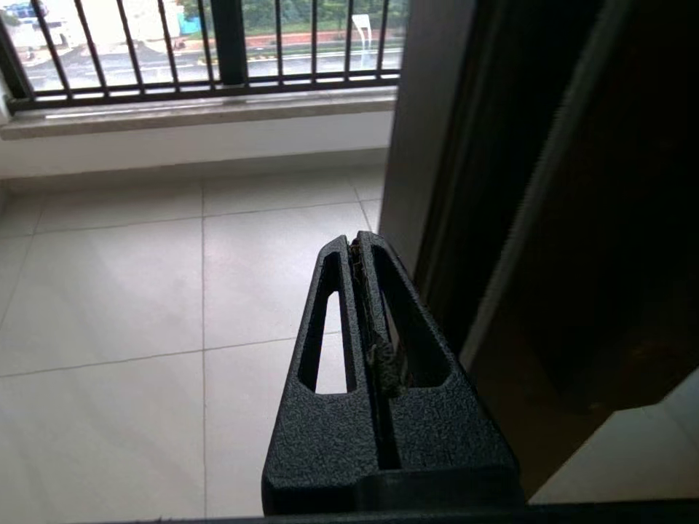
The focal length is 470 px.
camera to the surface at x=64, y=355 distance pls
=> 1.25 metres
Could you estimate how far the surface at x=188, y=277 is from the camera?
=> 1.47 metres
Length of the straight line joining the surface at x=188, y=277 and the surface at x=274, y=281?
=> 0.28 metres
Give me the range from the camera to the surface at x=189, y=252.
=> 1.55 metres
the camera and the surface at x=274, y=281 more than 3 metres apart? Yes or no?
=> no
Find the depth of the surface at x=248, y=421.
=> 1.17 metres
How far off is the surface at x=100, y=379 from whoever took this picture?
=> 1.21 metres
